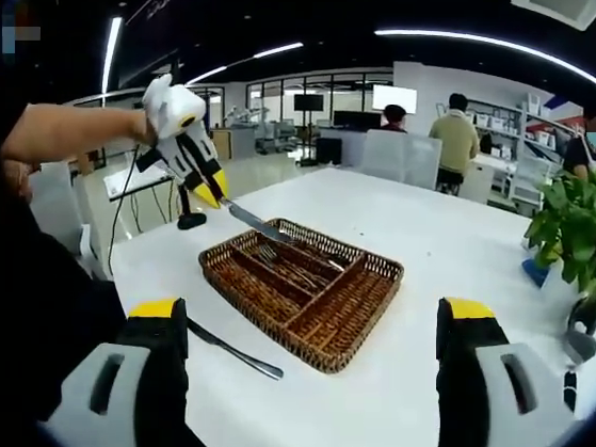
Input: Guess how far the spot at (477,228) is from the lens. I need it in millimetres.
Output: 618 millimetres
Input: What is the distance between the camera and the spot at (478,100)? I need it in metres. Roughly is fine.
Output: 3.17 metres
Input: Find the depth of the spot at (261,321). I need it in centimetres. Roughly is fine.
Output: 34 centimetres
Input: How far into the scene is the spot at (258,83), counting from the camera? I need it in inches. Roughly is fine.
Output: 221 inches
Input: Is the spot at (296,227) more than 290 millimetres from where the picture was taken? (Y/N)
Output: Y
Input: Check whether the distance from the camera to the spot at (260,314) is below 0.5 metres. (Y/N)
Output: Y
